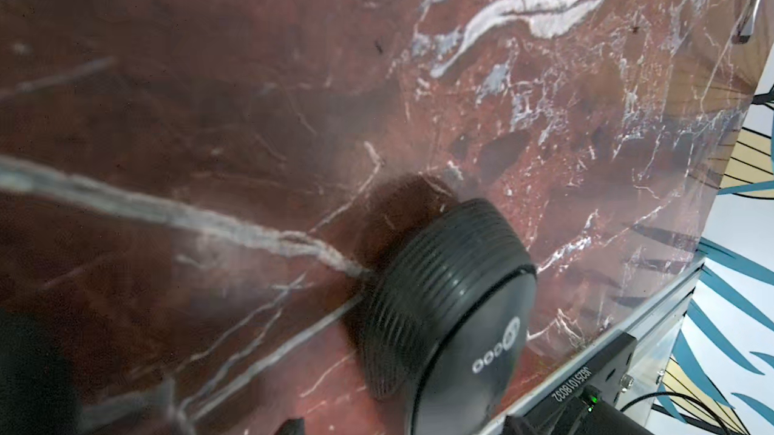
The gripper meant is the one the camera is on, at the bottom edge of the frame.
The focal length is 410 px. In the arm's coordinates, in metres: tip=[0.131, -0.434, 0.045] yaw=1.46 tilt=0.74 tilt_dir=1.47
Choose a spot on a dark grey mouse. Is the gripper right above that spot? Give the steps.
Dark grey mouse: pixel (450, 334)
Spot straight below the gripper: (330, 357)
Error right in the picture ≈ 0.017 m
Error up in the picture ≈ 0.016 m
Picture right, in the arm's axes = (cos(yaw), sin(yaw)) = (cos(1.46), sin(1.46)) = (0.111, 0.994)
Picture up, in the arm's axes = (-sin(yaw), cos(yaw)) = (-0.994, 0.111)
Move = error right · picture right + error up · picture up = 0.017 · (0.111, 0.994) + 0.016 · (-0.994, 0.111) = (-0.014, 0.019) m
New position = tip + move = (0.131, -0.434) + (-0.014, 0.019) = (0.117, -0.415) m
Length of the move = √((-0.014)² + 0.019²) = 0.024 m
Lined up (within 0.02 m)? 0.024 ≥ 0.02, so no
